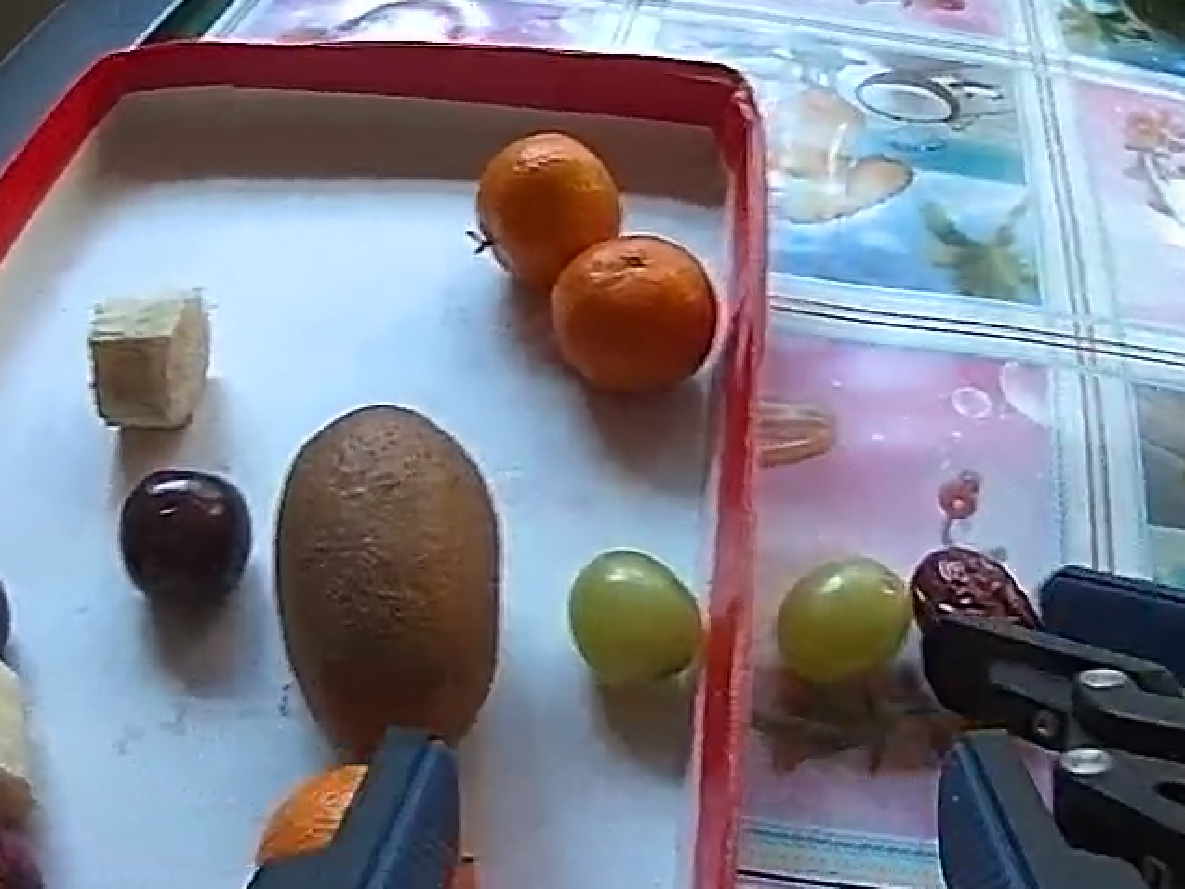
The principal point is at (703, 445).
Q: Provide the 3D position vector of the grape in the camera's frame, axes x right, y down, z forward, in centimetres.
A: -1.1, 2.8, 19.7
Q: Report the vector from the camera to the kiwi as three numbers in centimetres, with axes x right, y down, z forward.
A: -4.8, 1.9, 17.3
